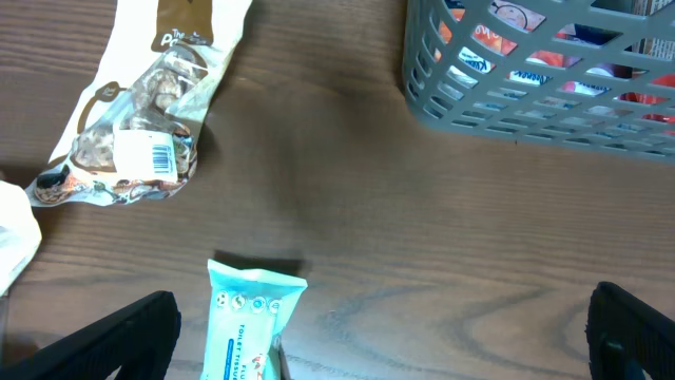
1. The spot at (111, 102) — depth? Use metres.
about 0.308 metres
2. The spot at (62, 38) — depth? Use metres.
about 0.327 metres
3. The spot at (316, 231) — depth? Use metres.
about 0.314 metres
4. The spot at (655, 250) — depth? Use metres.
about 0.340 metres
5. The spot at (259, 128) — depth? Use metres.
about 0.327 metres
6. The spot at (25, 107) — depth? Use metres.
about 0.312 metres
